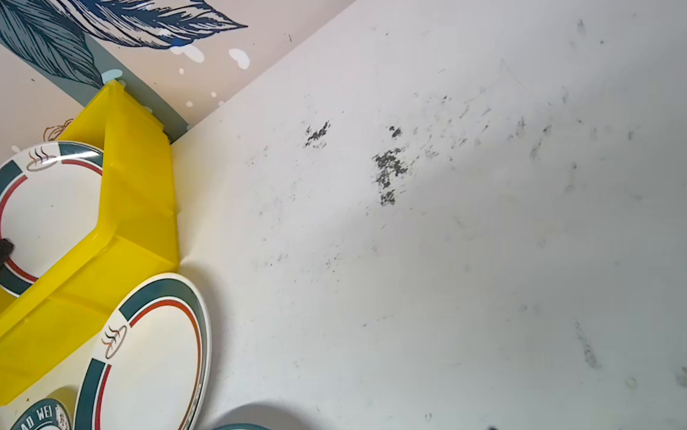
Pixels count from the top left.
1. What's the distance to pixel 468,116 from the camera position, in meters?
0.303
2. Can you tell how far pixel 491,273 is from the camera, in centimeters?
24.7
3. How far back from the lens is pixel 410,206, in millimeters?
293
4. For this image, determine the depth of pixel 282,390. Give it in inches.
11.0
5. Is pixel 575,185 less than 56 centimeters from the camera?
yes
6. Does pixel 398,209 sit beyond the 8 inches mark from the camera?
yes
